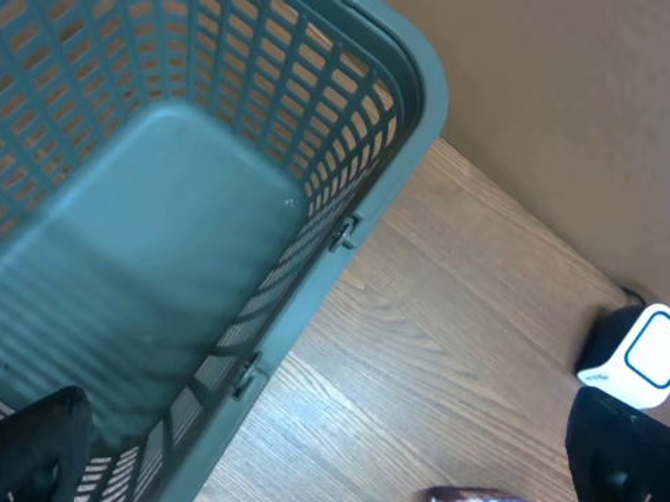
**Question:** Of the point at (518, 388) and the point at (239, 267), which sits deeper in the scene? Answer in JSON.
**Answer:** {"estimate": "point at (518, 388)"}

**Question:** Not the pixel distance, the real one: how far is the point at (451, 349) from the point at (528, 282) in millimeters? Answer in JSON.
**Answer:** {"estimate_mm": 159}

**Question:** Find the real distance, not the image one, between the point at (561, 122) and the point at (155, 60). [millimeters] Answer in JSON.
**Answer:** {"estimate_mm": 472}

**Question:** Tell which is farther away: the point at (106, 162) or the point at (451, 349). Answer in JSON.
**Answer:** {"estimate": "point at (451, 349)"}

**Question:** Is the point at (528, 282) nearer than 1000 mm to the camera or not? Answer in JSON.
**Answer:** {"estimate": true}

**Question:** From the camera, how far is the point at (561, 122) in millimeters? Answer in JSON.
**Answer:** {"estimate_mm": 553}

